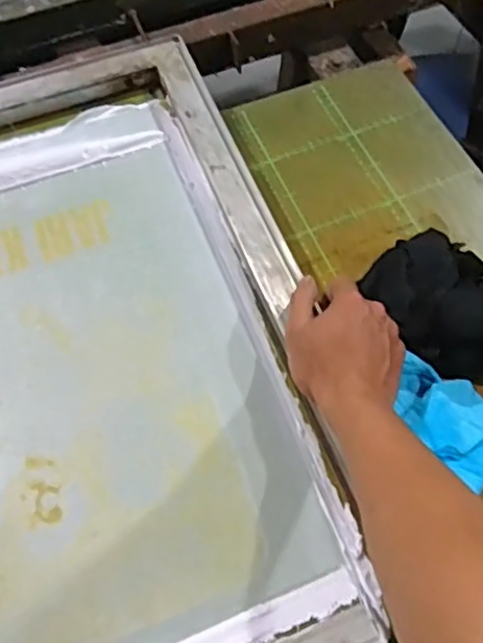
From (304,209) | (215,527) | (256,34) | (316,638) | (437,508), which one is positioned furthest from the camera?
(256,34)

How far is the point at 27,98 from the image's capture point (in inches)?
27.55

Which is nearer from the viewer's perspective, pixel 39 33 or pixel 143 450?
pixel 143 450

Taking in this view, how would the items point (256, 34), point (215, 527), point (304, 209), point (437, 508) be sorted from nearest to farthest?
point (437, 508)
point (215, 527)
point (304, 209)
point (256, 34)

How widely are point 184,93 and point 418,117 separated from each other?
26.0cm

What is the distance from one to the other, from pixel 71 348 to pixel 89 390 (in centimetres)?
4.4

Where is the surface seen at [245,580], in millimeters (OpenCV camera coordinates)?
(3, 194, 520)

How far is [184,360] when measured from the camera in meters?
0.595

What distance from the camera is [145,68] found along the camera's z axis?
70.6cm

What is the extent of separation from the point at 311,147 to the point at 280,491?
370 millimetres

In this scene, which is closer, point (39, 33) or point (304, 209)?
point (304, 209)

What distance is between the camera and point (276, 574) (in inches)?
20.46

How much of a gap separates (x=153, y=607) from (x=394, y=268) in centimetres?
33.9

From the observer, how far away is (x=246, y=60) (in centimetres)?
78.7

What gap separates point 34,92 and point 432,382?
50.6 centimetres

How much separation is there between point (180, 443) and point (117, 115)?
36.3 cm

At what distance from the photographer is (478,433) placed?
1.838ft

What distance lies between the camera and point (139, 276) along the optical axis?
62.8 cm

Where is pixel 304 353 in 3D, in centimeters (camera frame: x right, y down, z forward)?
(5.1, 2.5, 54.3)

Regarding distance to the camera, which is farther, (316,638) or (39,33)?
(39,33)

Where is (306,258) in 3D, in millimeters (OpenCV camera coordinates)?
(65, -63, 662)

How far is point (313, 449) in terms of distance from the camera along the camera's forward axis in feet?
1.830

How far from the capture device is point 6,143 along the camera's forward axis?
27.25 inches
